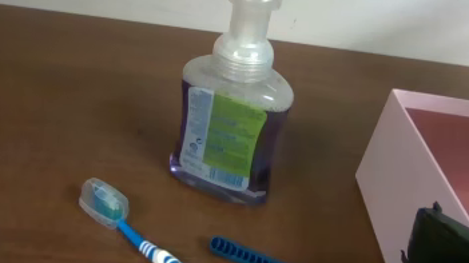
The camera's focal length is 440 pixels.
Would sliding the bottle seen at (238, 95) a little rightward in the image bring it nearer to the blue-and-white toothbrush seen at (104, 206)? no
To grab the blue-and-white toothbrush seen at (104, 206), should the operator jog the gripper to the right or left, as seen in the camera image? left
